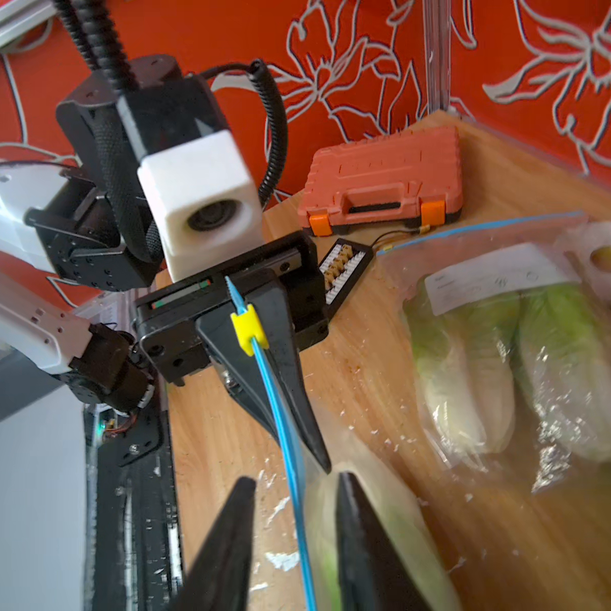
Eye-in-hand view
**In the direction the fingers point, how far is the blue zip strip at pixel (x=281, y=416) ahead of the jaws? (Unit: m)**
0.032 m

